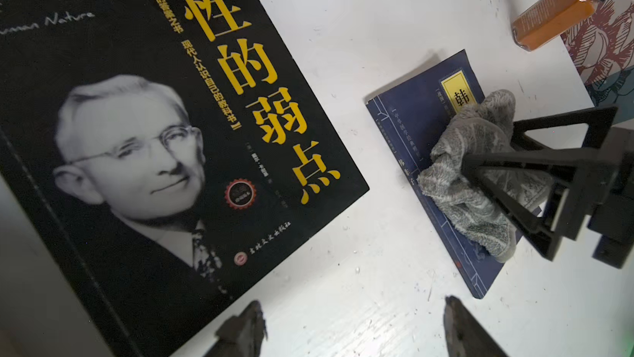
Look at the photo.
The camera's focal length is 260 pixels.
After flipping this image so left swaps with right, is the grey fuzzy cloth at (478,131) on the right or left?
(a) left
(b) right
(a)

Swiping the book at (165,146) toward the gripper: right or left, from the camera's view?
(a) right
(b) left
(a)

